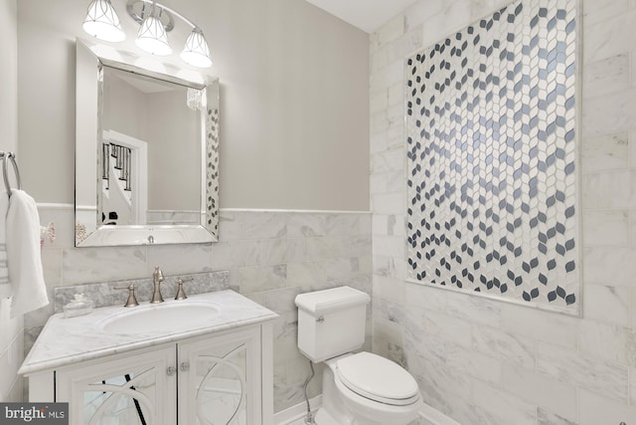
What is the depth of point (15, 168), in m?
0.88
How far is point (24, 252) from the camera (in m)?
0.91
